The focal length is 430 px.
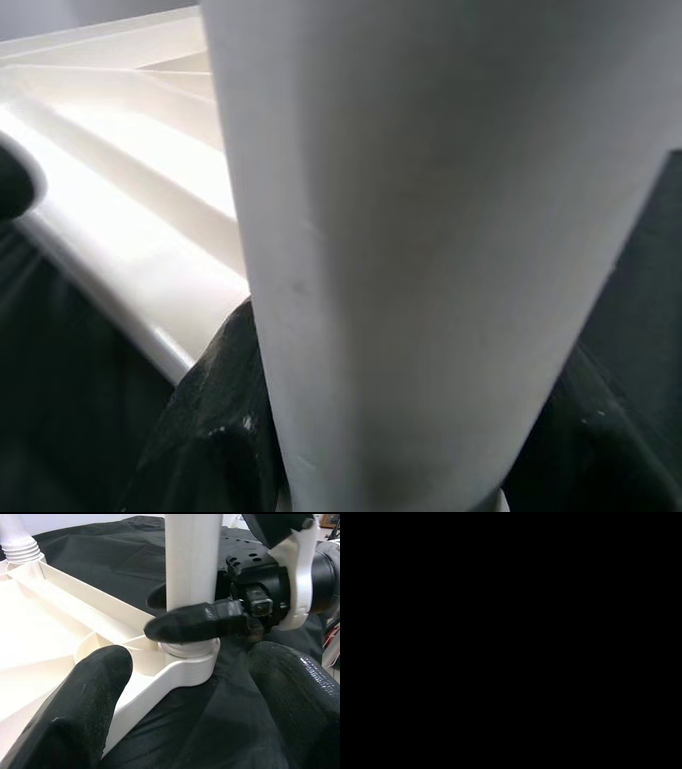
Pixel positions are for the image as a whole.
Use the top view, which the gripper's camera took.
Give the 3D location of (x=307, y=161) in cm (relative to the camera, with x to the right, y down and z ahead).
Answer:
(-0.4, -1.1, 5.0)

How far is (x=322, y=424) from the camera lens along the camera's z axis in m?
0.056

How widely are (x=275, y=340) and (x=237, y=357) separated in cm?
1.1

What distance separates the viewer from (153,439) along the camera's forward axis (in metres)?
0.057

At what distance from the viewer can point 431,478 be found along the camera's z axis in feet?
0.184

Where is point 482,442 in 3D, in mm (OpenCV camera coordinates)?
(18, 25, 55)

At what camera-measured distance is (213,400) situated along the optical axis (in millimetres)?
59

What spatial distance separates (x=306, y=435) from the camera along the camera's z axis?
0.058m

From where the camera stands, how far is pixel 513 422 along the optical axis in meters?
0.056

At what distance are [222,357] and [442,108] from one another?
1.82 inches

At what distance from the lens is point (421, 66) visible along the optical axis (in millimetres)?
44

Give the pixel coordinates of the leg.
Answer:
(426,244)

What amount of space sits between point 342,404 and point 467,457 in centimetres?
1.8

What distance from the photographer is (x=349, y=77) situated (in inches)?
1.77
